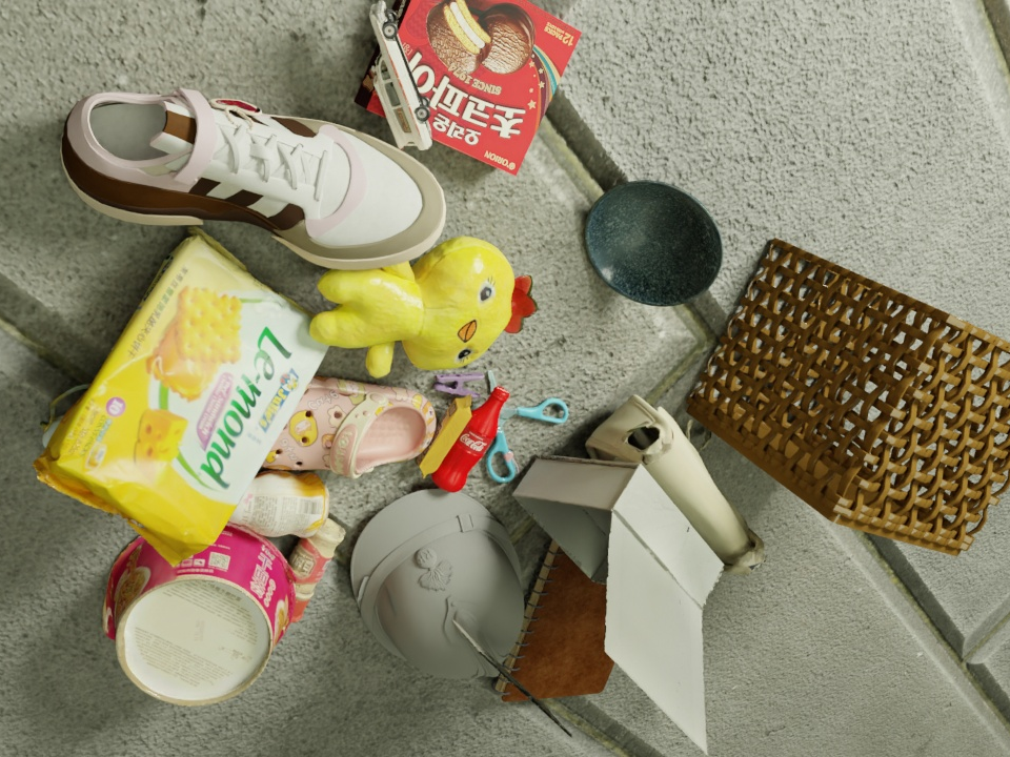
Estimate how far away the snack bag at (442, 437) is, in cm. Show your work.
Opposite edges: (468, 395), (424, 477)
Physical span ≈ 9.3 cm
Apparent span = sqrt((468 - 424)^2 + (477 - 395)^2) = 93 px
Focal length ≈ 970 px
Distance = focal length * physical span / apparent span = 970 * 9.3 / 93 = 97.0 cm
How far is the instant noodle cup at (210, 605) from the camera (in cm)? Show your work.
Opposite edges: (102, 615), (292, 615)
Physical span ≈ 17.7 cm
Apparent span = 292 - 102 = 190 px
Distance = focal length * physical span / apparent span = 970 * 17.7 / 190 = 90.4 cm
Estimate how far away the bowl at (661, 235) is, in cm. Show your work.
Opposite edges: (584, 242), (721, 242)
Physical span ≈ 13.4 cm
Apparent span = 721 - 584 = 137 px
Distance = focal length * physical span / apparent span = 970 * 13.4 / 137 = 94.9 cm
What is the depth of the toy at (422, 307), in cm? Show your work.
Opposite edges: (311, 337), (531, 278)
Physical span ≈ 20.1 cm
Apparent span = sqrt((531 - 311)^2 + (337 - 278)^2) = 228 px
Distance = focal length * physical span / apparent span = 970 * 20.1 / 228 = 85.5 cm
